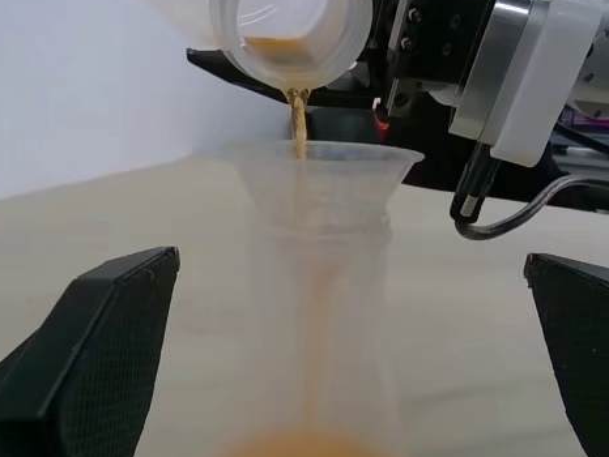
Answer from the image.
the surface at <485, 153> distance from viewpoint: 6.8 inches
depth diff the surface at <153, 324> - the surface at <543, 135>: -2.6 inches
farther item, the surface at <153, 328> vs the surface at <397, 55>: The surface at <397, 55>
